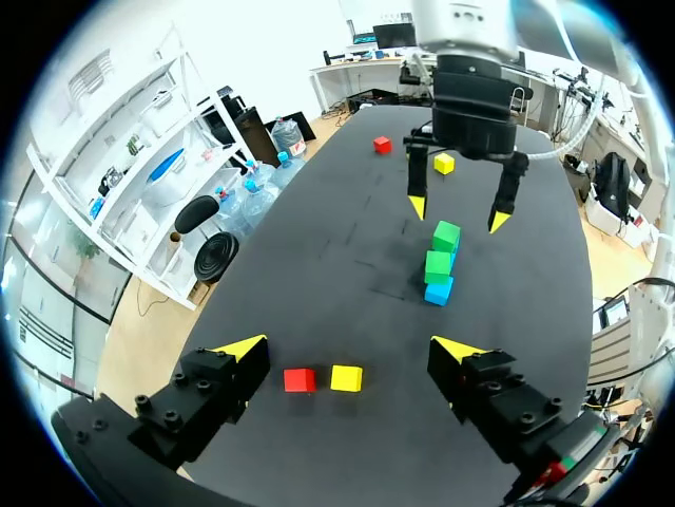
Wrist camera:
| the point at (391, 279) camera distance (mm) | 316 |
| spatial distance the point at (391, 279) to the point at (199, 274) (mm) | 1081 |
| Euclidean distance the point at (269, 379) to the point at (314, 130) (mm) | 2640 |
| closer to camera (the point at (269, 379) vs the point at (483, 369)) | point at (483, 369) |
